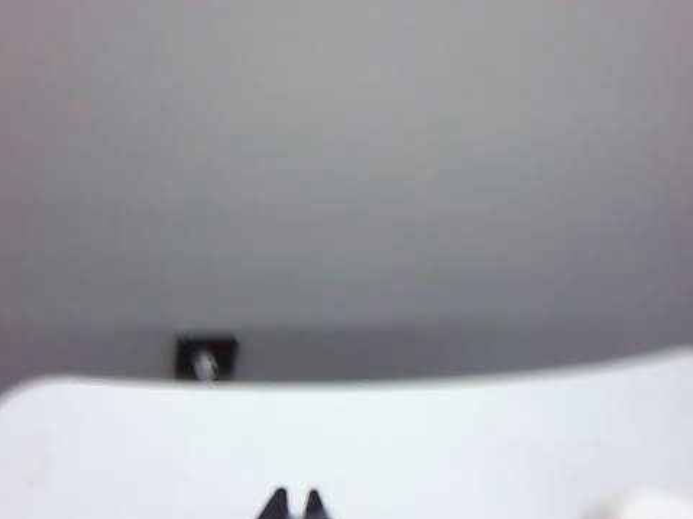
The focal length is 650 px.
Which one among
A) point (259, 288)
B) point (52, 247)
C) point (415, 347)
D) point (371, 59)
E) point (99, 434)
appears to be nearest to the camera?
point (99, 434)

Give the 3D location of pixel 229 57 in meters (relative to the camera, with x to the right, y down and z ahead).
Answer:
(-0.127, -0.220, 0.714)

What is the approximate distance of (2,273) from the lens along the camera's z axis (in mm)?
826

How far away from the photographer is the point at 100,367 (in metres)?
0.960

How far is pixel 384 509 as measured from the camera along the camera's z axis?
0.478 meters

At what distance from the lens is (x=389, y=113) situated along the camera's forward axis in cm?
79.5

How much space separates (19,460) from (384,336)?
0.653 meters

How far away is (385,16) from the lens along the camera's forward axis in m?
0.721

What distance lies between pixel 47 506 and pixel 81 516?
23 mm

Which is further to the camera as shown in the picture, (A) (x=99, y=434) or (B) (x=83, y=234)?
(B) (x=83, y=234)

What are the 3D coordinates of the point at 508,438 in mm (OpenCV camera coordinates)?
(138, 153, 560)

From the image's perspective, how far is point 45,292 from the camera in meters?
0.857

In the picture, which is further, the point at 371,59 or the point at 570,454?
the point at 371,59

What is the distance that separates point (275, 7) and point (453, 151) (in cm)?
29.3

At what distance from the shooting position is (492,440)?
21.84 inches

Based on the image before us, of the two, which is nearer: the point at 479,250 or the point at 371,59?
the point at 371,59

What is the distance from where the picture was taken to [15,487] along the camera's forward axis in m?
0.430

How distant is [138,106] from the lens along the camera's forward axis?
0.728 metres

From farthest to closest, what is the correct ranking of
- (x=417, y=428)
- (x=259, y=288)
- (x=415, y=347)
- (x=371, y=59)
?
(x=415, y=347), (x=259, y=288), (x=371, y=59), (x=417, y=428)

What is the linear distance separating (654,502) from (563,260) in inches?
24.68

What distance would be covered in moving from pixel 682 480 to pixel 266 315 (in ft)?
1.896

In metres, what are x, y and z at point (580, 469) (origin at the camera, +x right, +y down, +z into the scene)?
(0.196, 0.175, 0.550)

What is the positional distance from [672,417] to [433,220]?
401mm
